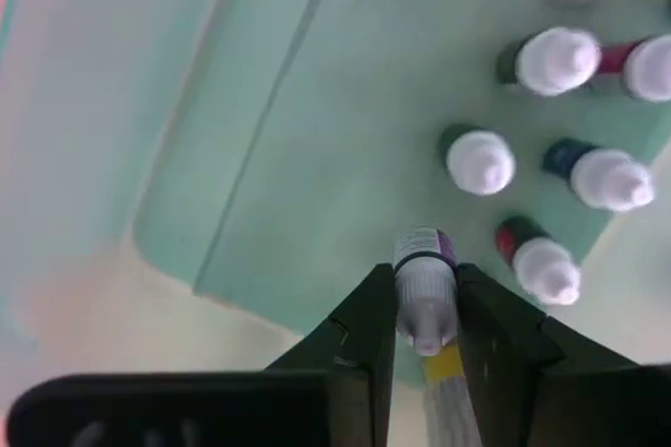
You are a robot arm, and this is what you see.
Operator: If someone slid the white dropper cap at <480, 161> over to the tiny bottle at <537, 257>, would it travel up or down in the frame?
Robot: Down
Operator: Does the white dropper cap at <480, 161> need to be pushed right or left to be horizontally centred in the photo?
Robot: Left
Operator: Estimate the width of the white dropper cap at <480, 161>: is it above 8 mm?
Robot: Yes
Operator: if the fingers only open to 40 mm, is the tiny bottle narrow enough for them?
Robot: Yes
